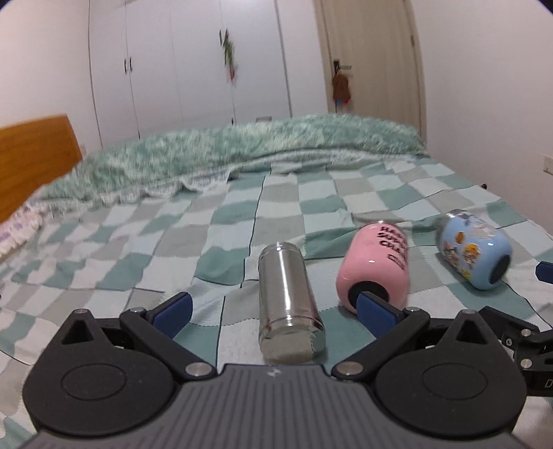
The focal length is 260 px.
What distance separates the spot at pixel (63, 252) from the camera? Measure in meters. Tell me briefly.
Maybe 0.512 meters.
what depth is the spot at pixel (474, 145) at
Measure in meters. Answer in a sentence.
The spot at pixel (474, 145) sits about 1.411 meters away.
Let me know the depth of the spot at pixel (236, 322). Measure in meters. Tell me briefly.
Somewhere near 0.292 meters.
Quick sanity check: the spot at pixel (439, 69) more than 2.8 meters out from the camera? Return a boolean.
False
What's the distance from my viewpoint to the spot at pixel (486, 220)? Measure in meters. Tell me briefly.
0.384 meters from the camera.
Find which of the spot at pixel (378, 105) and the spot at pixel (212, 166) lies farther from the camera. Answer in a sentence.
The spot at pixel (378, 105) lies farther out.
